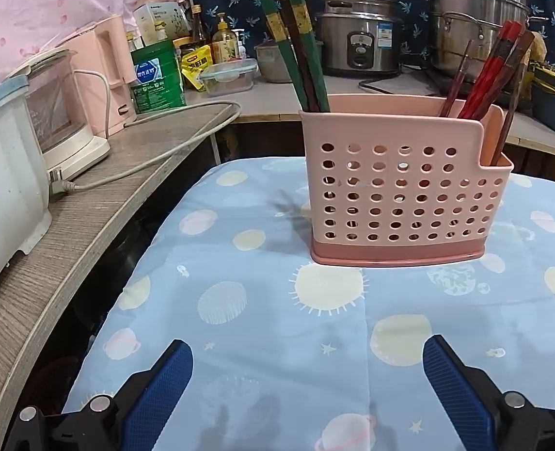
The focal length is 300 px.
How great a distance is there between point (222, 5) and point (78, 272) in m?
1.121

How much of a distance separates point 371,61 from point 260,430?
0.826 meters

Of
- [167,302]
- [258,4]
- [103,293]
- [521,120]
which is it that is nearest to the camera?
[167,302]

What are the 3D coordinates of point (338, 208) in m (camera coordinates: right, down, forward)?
(0.050, -0.014, 0.245)

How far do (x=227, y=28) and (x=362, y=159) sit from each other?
0.907 metres

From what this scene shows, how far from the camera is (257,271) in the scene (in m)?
0.285

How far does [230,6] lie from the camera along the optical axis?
0.912m

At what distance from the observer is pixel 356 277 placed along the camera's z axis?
0.264 metres

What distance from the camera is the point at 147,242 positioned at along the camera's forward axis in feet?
1.646

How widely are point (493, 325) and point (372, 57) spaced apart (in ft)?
2.397

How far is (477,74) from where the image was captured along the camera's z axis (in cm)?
55.1

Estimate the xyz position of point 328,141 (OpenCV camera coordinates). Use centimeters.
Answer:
(3.6, -6.1, 20.9)

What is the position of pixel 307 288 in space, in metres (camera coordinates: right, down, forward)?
(0.026, 0.056, 0.261)

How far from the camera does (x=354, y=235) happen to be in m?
0.262

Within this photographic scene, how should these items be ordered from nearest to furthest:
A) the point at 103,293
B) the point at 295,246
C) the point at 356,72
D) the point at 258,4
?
the point at 295,246 < the point at 103,293 < the point at 356,72 < the point at 258,4

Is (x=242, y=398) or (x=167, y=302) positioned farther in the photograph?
(x=167, y=302)

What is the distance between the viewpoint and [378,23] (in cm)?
62.4

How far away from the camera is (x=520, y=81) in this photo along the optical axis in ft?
0.612

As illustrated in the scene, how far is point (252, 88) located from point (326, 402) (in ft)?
2.447

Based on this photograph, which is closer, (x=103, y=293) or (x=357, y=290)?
(x=357, y=290)

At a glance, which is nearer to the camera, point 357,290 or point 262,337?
point 262,337

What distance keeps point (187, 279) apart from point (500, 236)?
35.0 cm

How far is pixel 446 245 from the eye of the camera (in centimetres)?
25.1
